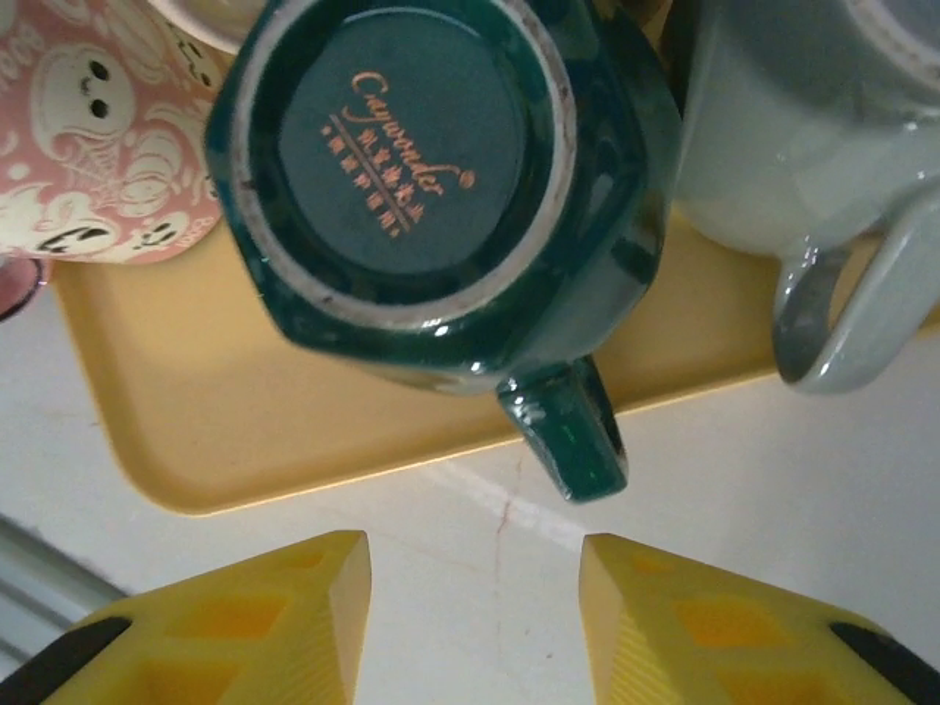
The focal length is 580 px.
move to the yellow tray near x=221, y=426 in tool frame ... left: 9.5 cm; down: 5.0 cm; forward: 11.1 cm
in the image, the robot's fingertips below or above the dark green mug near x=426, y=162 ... below
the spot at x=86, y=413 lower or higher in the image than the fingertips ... higher
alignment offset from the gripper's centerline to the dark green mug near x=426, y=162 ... left: 0.7 cm; up: 6.1 cm
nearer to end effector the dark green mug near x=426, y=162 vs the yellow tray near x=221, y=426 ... the dark green mug
